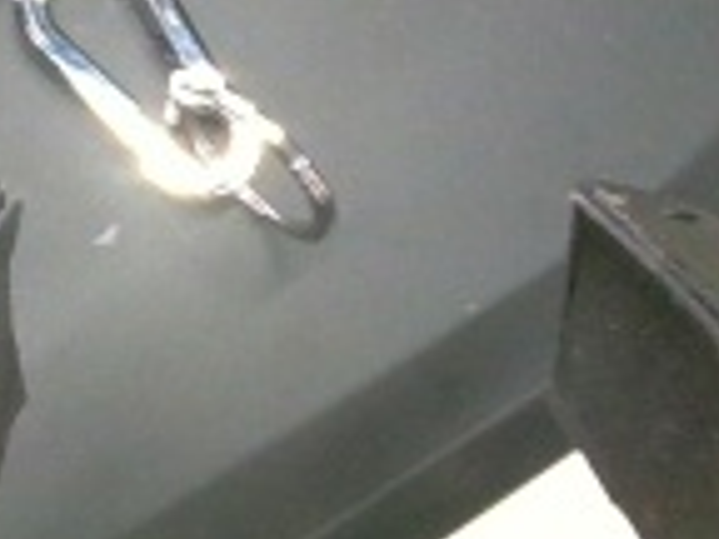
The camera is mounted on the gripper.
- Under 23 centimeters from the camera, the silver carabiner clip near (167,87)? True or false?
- True.
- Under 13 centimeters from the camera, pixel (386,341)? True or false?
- False.
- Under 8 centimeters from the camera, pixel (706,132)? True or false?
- False.
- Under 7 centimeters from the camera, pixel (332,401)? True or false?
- False.
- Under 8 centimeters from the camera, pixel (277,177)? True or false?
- False.
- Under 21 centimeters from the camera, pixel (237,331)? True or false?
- True.
